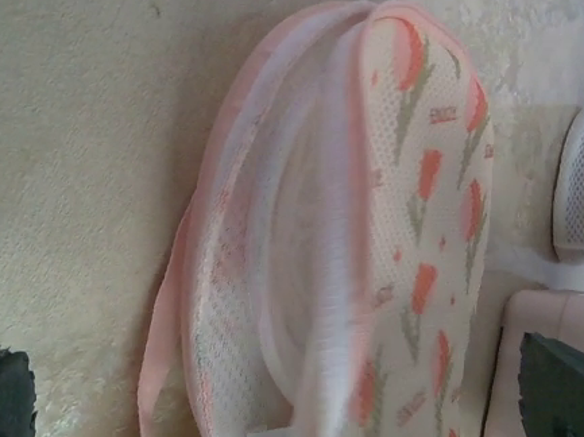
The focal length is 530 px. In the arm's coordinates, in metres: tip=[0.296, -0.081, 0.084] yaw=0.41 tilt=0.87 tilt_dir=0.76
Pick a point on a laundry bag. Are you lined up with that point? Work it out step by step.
Laundry bag: pixel (290, 255)
Spot straight below the gripper: (71, 281)
Gap right in the picture ≈ 0.048 m
Gap up in the picture ≈ 0.003 m
Picture right, in the arm's axes = (cos(yaw), sin(yaw)) = (cos(0.41), sin(0.41)) = (0.917, 0.399)
Picture up, in the arm's axes = (-sin(yaw), cos(yaw)) = (-0.399, 0.917)
Move = gap right · picture right + gap up · picture up = 0.048 · (0.917, 0.399) + 0.003 · (-0.399, 0.917) = (0.043, 0.022) m
Target = tip + move = (0.296, -0.081) + (0.043, 0.022) = (0.339, -0.059) m
Distance to move = √(0.043² + 0.022²) = 0.048 m
Lined up (within 0.02 m)? 0.048 ≥ 0.02, so no
